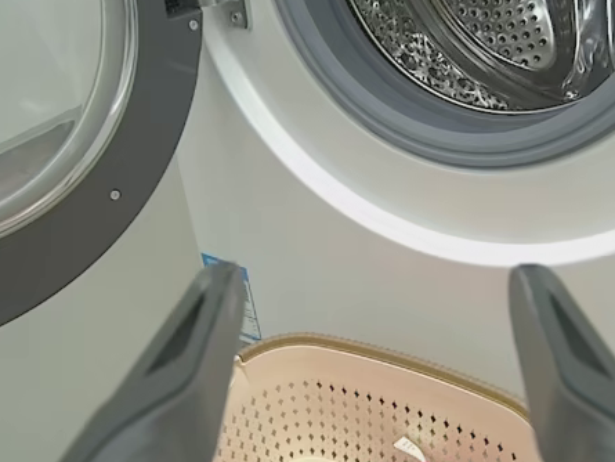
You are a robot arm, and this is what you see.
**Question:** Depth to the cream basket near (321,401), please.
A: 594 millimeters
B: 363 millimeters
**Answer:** A

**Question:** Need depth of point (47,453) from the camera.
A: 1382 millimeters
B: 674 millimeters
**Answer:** B

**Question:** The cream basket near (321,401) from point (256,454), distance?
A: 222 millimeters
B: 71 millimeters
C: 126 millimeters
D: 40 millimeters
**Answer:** B

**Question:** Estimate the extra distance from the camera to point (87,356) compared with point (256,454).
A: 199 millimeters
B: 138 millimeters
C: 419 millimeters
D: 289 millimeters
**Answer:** A

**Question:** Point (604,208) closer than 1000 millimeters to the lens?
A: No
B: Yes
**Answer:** B

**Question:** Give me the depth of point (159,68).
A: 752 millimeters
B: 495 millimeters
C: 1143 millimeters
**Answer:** B

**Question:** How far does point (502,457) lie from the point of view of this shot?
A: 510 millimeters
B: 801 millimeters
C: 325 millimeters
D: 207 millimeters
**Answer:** A

